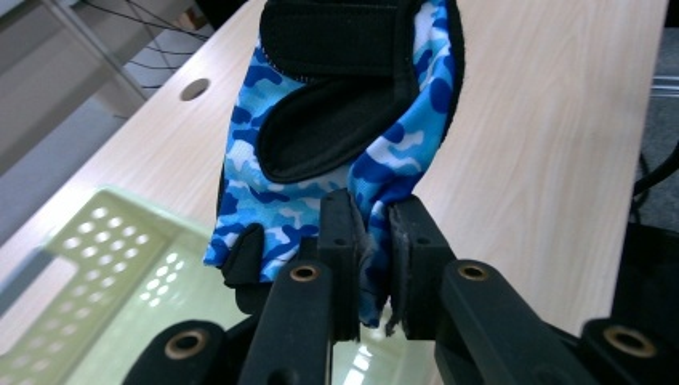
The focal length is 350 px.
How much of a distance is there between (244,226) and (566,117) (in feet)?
0.930

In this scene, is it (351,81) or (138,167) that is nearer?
(351,81)

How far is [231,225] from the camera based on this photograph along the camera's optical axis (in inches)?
4.48

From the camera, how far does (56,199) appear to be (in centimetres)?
44.6

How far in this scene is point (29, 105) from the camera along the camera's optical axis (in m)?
0.893

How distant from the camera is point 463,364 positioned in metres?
0.064

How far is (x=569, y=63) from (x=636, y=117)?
8.0 centimetres

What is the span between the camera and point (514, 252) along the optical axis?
23.5cm

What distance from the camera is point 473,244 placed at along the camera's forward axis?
24.8 centimetres

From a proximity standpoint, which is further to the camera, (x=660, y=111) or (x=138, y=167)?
(x=660, y=111)

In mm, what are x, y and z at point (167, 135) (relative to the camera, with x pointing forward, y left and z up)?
(452, 225, 75)

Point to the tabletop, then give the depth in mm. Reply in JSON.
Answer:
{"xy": [545, 121], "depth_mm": 287}

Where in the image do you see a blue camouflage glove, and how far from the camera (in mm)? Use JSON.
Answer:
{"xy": [335, 145], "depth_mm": 95}

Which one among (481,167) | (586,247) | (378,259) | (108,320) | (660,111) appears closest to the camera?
(378,259)

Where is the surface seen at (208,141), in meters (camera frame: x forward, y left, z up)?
(0.415, 0.156, 0.061)

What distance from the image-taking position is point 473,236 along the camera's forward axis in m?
0.251

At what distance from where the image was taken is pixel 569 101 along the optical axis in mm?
290

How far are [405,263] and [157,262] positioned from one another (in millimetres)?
317

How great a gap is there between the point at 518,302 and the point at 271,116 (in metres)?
0.078
